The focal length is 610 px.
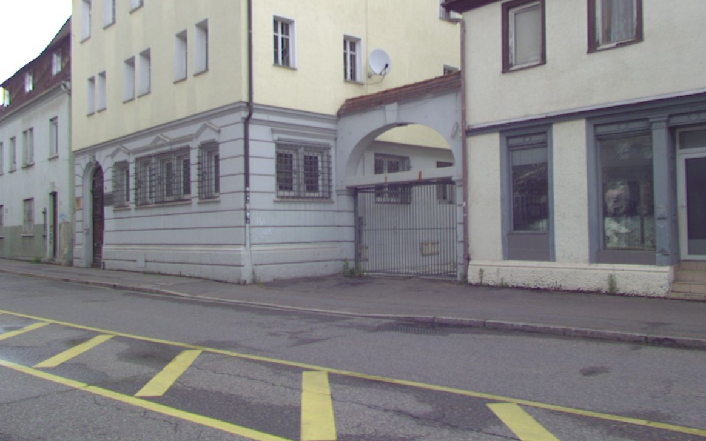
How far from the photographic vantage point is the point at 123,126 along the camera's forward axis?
2047 cm

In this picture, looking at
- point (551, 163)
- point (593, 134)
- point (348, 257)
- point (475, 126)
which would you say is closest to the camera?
point (593, 134)

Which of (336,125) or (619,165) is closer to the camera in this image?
(619,165)

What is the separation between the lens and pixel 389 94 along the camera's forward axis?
16521 millimetres

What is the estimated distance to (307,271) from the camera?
16.6 metres

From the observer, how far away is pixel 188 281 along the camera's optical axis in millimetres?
17080

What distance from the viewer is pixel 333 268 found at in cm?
1727

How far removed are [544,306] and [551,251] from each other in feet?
7.18

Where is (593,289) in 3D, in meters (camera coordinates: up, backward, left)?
(-1.34, -12.01, -4.76)

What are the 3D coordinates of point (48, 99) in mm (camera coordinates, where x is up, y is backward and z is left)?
(5053, -25857, 13059)

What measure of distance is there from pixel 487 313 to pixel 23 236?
26.1m

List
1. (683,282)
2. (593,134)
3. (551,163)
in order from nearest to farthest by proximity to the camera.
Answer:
1. (683,282)
2. (593,134)
3. (551,163)

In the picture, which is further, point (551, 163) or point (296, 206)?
point (296, 206)

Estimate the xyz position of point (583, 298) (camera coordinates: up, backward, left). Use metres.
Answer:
(-1.47, -11.68, -4.44)

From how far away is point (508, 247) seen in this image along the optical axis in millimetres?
13591

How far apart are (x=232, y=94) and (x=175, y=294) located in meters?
5.17

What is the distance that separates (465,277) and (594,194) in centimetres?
585

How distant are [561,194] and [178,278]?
10953 millimetres

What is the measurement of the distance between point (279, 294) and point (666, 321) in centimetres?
813

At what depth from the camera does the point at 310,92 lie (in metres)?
16.8

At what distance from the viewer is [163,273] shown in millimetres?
18299

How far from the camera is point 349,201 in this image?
57.5ft

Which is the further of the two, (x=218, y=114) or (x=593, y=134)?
(x=218, y=114)
